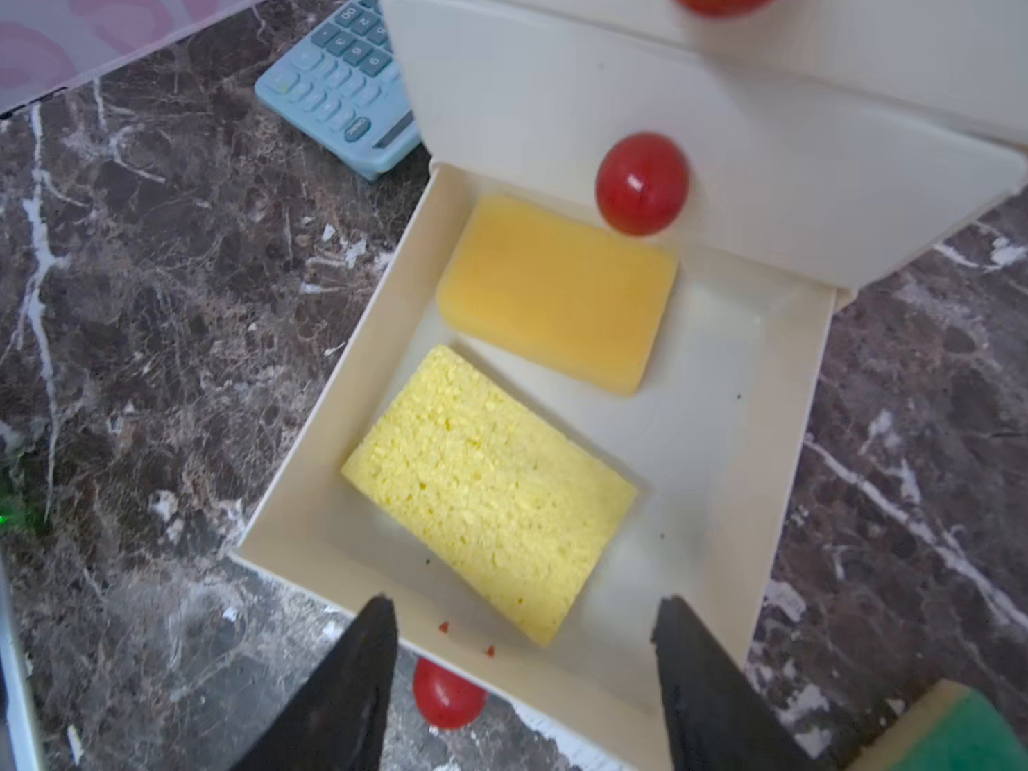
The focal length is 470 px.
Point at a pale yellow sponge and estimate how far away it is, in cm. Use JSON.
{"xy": [501, 495], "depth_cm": 22.0}
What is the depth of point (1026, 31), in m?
0.093
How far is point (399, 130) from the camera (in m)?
0.278
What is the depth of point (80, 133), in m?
0.315
